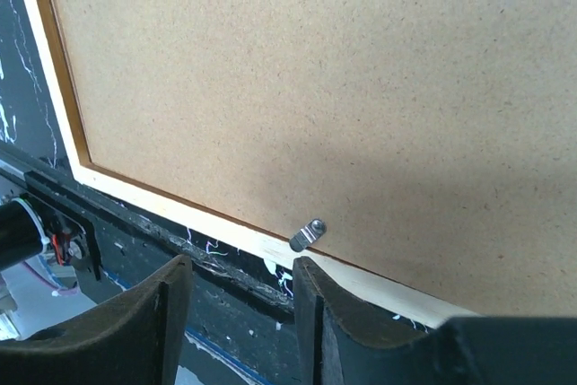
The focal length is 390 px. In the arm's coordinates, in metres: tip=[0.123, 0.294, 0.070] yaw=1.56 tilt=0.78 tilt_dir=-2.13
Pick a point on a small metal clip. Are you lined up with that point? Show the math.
Small metal clip: at (313, 231)
Where the gripper would land if lowered straight down: (296, 227)
Gap right in the image ~ 0.009 m
Gap up in the image ~ 0.002 m
Image right, in the arm's axes = (cos(yaw), sin(yaw)) = (cos(1.56), sin(1.56)) = (0.011, 1.000)
Image up, in the arm's axes = (-sin(yaw), cos(yaw)) = (-1.000, 0.011)
Move = gap right * image right + gap up * image up = 0.009 * (0.011, 1.000) + 0.002 * (-1.000, 0.011) = (-0.002, 0.009) m
Target = tip + move = (0.123, 0.294) + (-0.002, 0.009) = (0.121, 0.303) m
Length of the move = sqrt((-0.002)**2 + 0.009**2) = 0.009 m
Lined up (within 0.02 m)? 0.009 < 0.02, so yes
